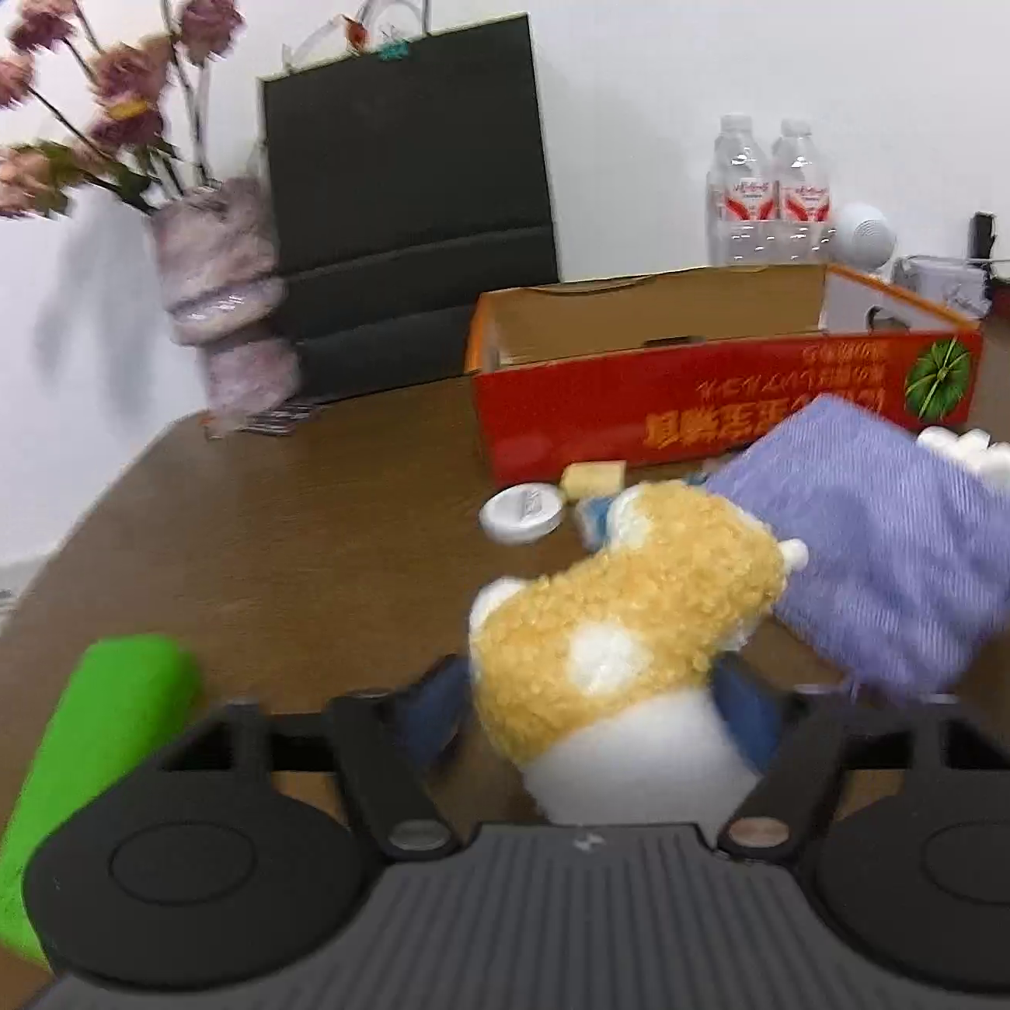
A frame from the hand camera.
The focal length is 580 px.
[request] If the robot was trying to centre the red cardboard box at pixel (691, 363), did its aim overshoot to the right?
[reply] no
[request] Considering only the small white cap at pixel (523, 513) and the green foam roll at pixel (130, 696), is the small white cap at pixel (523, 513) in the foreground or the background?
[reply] the background
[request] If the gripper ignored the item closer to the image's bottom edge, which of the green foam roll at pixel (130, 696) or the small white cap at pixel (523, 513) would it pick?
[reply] the small white cap
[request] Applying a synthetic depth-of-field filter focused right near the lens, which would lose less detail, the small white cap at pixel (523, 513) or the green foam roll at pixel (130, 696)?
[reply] the green foam roll
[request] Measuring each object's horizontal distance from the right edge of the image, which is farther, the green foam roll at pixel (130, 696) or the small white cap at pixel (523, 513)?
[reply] the green foam roll
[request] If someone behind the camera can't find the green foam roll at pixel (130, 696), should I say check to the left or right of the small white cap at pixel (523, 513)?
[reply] left
